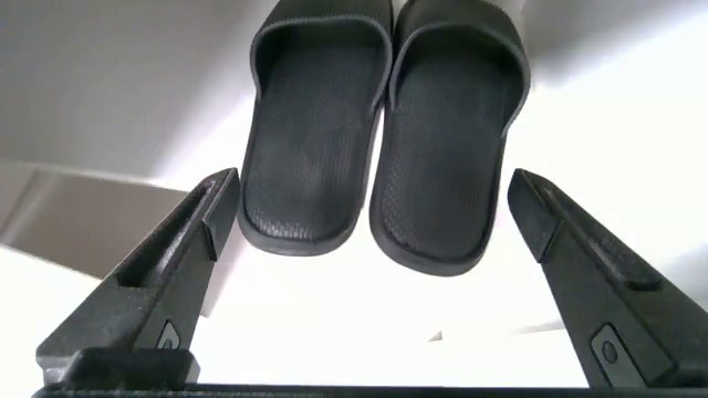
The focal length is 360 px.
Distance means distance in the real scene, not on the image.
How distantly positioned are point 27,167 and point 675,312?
0.271 metres

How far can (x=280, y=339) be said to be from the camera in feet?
1.058

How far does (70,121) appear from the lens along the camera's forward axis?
0.202m

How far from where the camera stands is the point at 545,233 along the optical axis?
10.3 centimetres

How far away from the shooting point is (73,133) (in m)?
0.200

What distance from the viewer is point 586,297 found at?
85 millimetres

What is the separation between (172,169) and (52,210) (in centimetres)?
6.2

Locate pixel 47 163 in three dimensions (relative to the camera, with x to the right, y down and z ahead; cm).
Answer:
(-16.6, -1.9, 19.4)

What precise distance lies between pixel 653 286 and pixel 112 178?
22.8 centimetres

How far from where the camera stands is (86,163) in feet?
0.643

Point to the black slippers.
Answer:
[315,133]

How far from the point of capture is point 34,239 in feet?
0.586

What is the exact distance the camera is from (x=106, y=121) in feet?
0.666

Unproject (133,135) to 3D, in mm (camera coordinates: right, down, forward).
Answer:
(-122, -35, 200)
